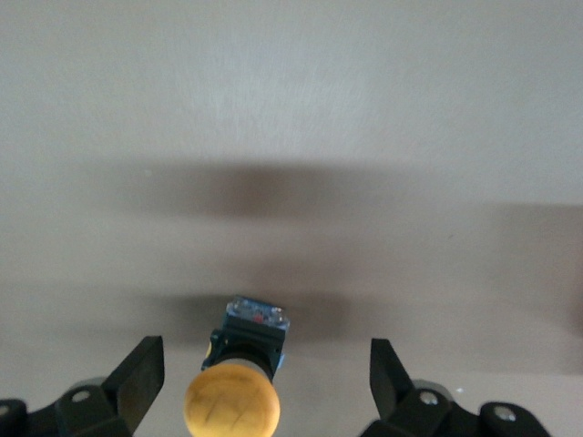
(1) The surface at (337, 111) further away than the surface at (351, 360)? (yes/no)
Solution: No.
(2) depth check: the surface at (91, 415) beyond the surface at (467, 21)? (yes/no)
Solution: No.
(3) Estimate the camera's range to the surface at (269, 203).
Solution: ~20.1 centimeters.
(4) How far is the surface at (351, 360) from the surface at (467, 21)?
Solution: ~20.6 centimeters.
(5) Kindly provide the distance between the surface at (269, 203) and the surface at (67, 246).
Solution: ~12.0 centimeters.
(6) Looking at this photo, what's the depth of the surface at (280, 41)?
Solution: ~18.4 centimeters.
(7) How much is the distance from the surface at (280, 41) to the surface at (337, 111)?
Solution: ~4.7 centimeters.
